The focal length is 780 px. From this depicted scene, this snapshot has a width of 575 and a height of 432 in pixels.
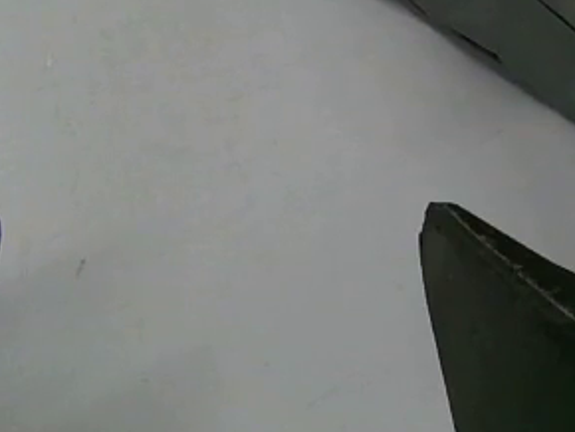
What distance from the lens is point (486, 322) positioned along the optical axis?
0.375 ft

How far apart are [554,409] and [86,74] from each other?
0.706ft

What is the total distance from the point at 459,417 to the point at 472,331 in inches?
0.69

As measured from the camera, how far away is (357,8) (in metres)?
0.365

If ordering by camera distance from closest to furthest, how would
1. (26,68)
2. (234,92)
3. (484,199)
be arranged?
(26,68) → (234,92) → (484,199)

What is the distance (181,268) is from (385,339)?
0.385 feet

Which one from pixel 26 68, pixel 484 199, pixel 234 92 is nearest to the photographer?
pixel 26 68

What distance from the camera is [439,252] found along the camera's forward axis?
13.9 centimetres

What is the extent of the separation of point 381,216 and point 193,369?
0.122 metres

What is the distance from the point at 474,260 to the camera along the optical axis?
0.393ft

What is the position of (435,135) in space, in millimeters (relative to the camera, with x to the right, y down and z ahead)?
(74, -41, 398)

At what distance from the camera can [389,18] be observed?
381 mm

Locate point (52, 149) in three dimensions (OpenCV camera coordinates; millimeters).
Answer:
(-80, -23, 259)

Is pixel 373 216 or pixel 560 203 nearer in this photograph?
pixel 373 216

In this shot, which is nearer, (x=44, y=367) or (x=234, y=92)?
(x=44, y=367)

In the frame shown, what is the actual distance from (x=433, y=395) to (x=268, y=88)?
17.0 cm

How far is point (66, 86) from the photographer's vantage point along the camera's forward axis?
0.263 metres

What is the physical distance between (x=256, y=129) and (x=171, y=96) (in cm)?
4.3

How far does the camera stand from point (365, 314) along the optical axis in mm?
359

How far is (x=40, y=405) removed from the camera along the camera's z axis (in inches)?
9.98

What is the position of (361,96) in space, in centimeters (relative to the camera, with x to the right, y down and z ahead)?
(3.5, -5.7, 36.4)

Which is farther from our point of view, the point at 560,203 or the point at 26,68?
the point at 560,203

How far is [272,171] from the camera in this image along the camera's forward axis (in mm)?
326
